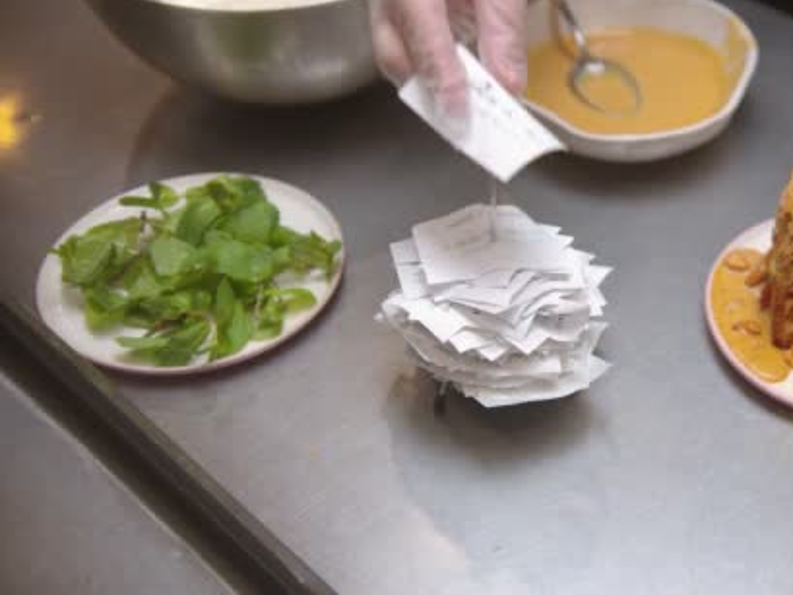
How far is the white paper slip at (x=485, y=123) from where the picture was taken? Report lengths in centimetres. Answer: Estimated at 73.7 centimetres.
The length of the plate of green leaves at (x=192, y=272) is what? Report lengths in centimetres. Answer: Somewhere around 17.6 centimetres.
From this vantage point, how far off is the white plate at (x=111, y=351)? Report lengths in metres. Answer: The white plate at (x=111, y=351) sits about 0.831 metres away.
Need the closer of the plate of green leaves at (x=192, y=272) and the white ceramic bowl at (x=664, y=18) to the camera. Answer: Looks like the plate of green leaves.
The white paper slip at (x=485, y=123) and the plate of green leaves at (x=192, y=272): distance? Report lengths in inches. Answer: They're about 8.4 inches apart.
